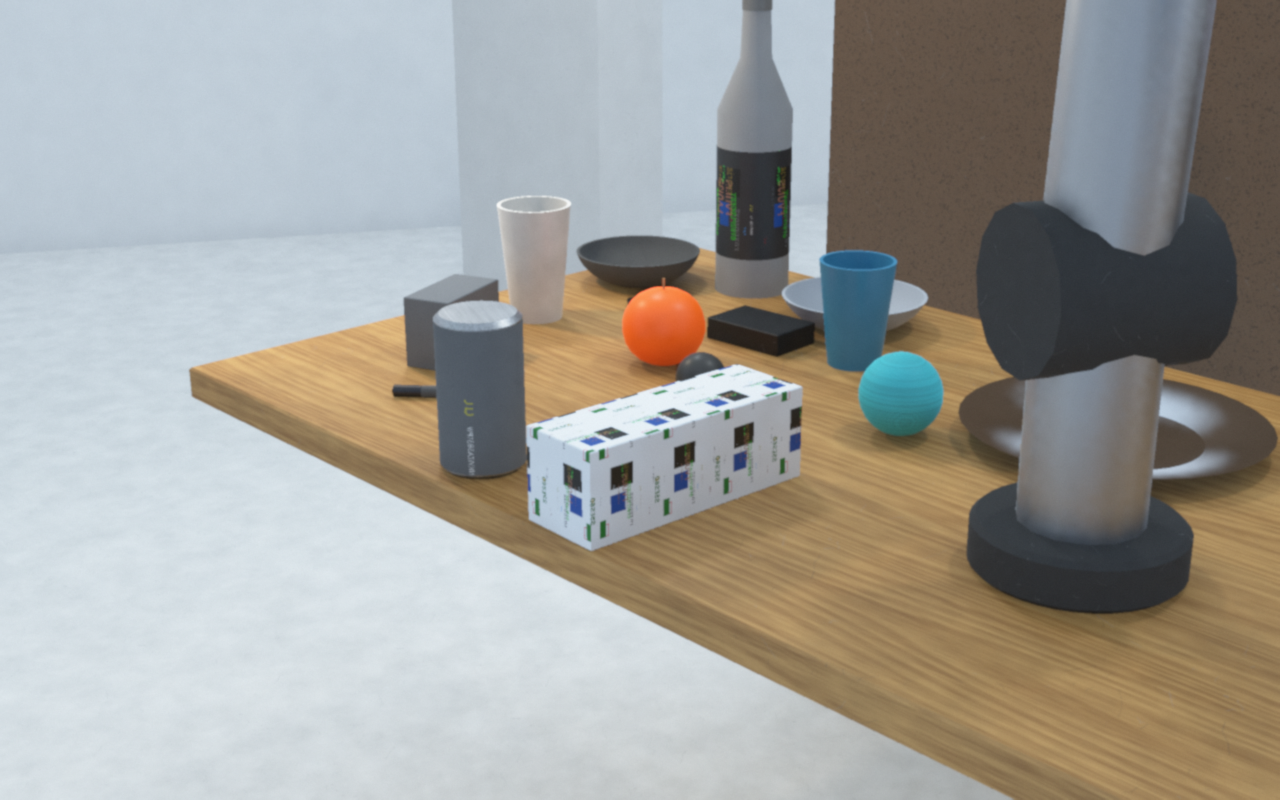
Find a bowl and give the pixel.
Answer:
(638,255)

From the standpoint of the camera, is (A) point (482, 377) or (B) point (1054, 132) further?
(A) point (482, 377)

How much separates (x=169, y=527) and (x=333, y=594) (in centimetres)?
40.2

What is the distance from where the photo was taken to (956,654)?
3.207ft

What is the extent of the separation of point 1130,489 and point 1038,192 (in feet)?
2.814

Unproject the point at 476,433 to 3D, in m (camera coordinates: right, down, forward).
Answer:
(-0.120, 0.025, 1.216)

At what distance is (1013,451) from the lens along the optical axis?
1240 mm

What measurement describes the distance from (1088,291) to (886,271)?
0.473 meters

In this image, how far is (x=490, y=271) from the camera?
139.87 inches

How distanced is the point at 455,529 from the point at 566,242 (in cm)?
121.5

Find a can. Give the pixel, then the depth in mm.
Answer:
[480, 389], 1205 mm

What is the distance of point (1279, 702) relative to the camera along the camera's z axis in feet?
3.031

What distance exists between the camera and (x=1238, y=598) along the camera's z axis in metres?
1.044

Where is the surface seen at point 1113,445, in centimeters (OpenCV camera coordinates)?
(29.1, 2.8, 101.6)

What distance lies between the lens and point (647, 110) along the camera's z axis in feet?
10.707

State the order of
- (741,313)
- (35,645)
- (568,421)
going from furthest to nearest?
(35,645) → (741,313) → (568,421)

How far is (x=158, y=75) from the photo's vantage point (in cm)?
436.2

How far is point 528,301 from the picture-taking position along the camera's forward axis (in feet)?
5.223

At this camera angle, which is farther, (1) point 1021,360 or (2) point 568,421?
(2) point 568,421
